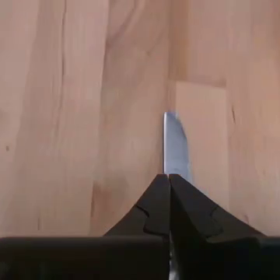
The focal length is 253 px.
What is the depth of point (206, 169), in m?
0.173
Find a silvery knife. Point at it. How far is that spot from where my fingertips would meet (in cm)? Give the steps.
Where the fingertips would meet: at (171, 184), depth ~ 10.9 cm
Silvery knife: at (174, 148), depth ~ 17.0 cm
Forward = object depth - fingertip depth = 17.0 - 10.9 = 6.1 cm
Right of the fingertips ~ 0.8 cm
Down from the fingertips ~ -1.4 cm
Total distance = sqrt(forward**2 + right**2 + down**2) = sqrt(6.1**2 + 0.8**2 + (-1.4)**2) = 6.3 cm
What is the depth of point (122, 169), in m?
0.159
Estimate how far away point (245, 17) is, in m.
0.215
